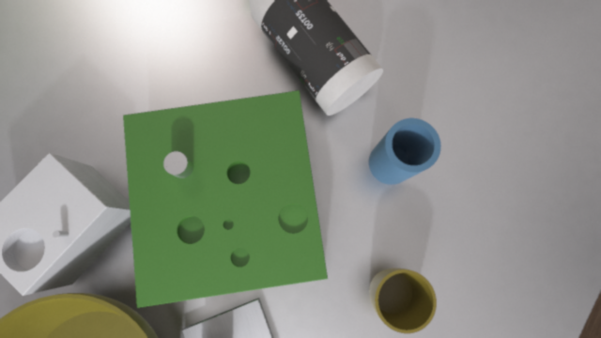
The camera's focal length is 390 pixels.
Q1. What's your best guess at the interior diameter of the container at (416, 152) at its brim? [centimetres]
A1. roughly 3.0cm

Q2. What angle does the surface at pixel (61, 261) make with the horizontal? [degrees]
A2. roughly 89°

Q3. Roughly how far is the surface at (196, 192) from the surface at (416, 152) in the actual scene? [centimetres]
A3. roughly 17.7cm

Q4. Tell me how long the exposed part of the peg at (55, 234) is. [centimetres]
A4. roughly 1.1cm

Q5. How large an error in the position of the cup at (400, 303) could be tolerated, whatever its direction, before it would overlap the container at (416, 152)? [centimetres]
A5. roughly 6.9cm

